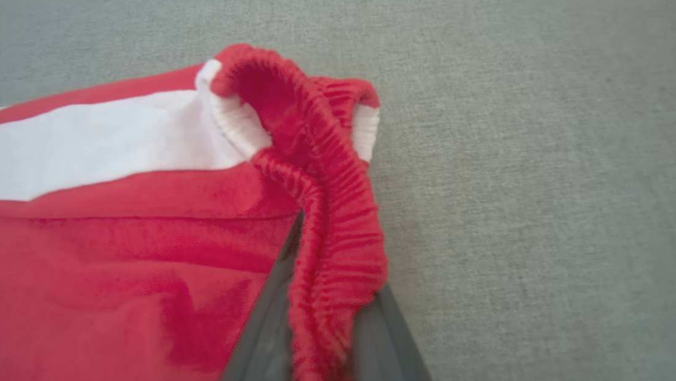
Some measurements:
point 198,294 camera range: 10.9 cm
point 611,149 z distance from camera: 11.8 cm
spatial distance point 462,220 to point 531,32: 10.5 cm
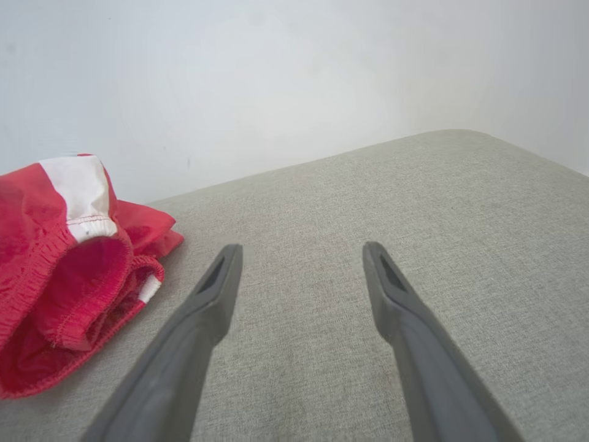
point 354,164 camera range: 39.6 cm
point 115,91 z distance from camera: 53.8 cm
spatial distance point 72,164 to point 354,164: 29.6 cm
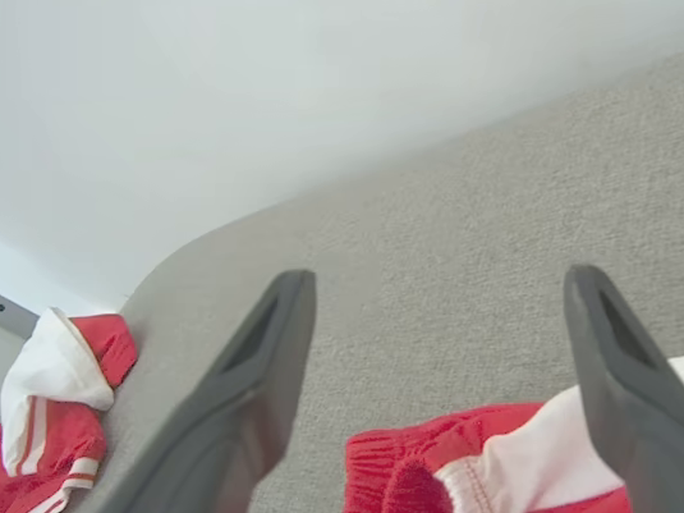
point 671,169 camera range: 26.2 cm
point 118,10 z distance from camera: 64.0 cm
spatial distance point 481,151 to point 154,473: 36.2 cm
